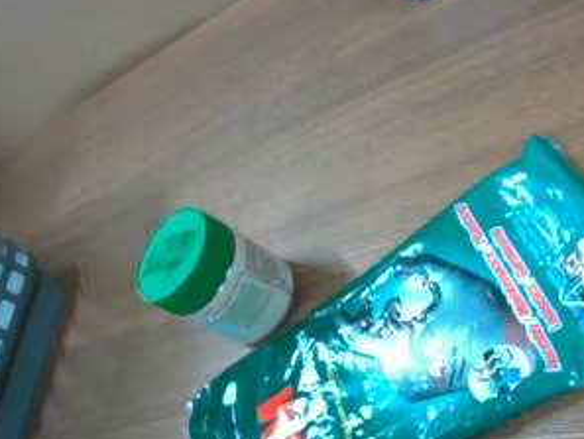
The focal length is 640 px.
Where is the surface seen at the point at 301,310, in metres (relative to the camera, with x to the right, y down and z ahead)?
(0.008, 0.061, 0.429)

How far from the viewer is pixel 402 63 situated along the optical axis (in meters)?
0.483

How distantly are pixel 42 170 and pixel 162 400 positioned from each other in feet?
1.685

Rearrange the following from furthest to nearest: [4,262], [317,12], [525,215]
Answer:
[4,262] → [317,12] → [525,215]

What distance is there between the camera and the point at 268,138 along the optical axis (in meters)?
0.560

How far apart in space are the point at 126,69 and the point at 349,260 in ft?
1.796

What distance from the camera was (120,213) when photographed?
0.686 metres

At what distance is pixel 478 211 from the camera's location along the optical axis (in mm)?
344

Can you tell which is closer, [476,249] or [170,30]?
[476,249]

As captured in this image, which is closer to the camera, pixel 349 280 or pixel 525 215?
pixel 525 215

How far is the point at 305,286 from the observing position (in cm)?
44.0

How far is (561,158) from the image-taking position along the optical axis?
33.0 centimetres

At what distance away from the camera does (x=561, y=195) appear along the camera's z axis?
31.1cm

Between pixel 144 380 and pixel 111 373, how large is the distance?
0.173 ft

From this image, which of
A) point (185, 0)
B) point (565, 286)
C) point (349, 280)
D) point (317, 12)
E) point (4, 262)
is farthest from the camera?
point (185, 0)

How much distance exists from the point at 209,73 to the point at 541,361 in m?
0.509

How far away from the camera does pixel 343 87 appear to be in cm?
52.0

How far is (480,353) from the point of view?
0.998ft

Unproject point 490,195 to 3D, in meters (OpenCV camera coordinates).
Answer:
(0.111, -0.013, 0.344)

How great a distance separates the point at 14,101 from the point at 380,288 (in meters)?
0.746

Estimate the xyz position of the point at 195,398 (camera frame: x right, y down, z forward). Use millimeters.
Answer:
(-63, 121, 435)

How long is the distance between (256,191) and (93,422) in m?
0.232

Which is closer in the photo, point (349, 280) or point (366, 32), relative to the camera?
point (349, 280)
